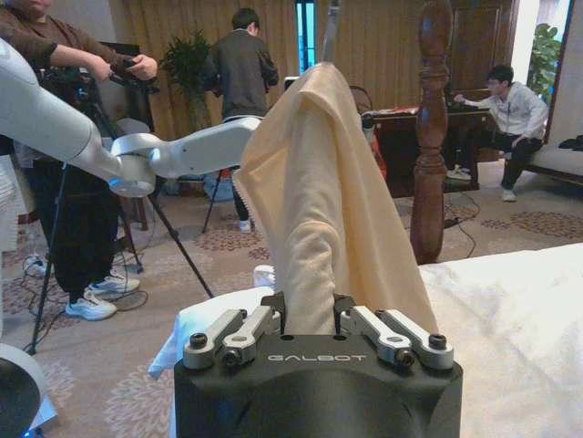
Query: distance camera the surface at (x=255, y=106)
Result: roughly 268 cm
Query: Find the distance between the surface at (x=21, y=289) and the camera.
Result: roughly 218 cm
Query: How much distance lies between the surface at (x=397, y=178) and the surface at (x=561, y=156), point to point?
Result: roughly 141 cm
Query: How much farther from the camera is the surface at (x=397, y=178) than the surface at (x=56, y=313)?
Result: roughly 161 cm
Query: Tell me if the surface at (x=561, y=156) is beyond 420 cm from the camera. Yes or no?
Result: no
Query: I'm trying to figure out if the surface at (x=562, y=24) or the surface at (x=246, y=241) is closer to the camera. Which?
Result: the surface at (x=246, y=241)
